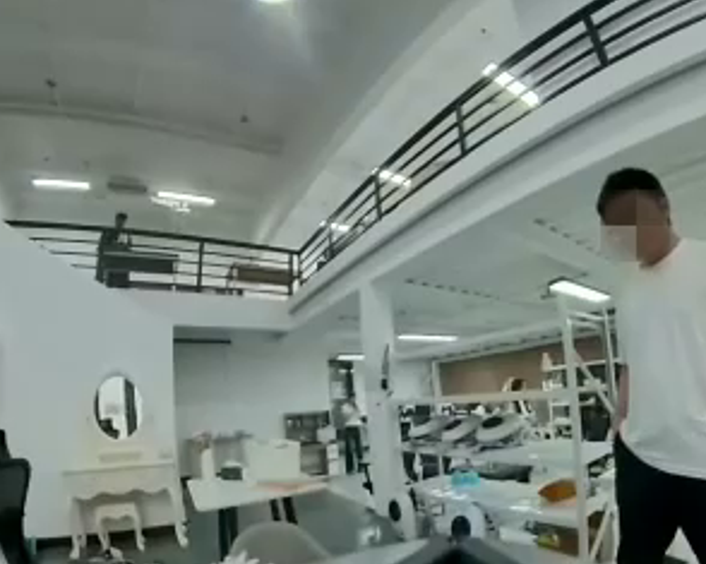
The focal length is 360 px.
How far does point 524,428 lie from the point of view of this shot? Measure in metres. 2.35 metres
What is the depth value of point 260,94? Measure in metres. 5.94 metres
In this picture, how far from the camera is point 678,560? Measure in metres. 0.86 metres
Is point 570,502 nearer than 4 metres to the camera or not? yes
Is point 159,332 less than 2 metres from the camera? no
Please tell me the depth of point 126,327 as seen from the camera. Measure in metres. 3.54 metres
Estimate, in the real 3D scene, the distance from point 678,560 to point 524,428. Measure in metres. 1.50 metres
